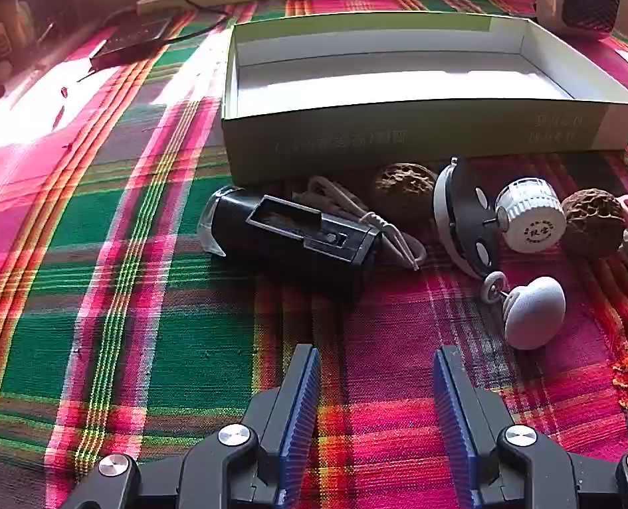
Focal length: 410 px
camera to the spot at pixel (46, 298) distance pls The depth is 6.2 inches.
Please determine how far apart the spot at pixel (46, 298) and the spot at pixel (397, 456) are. approx 6.2 inches
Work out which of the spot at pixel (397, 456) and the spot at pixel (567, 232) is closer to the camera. The spot at pixel (397, 456), by the look of it.
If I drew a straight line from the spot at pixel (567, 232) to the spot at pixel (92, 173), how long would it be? It's about 9.8 inches.
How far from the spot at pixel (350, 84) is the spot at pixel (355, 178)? Looks like 3.8 inches.
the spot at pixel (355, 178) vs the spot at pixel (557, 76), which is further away The spot at pixel (557, 76) is farther.
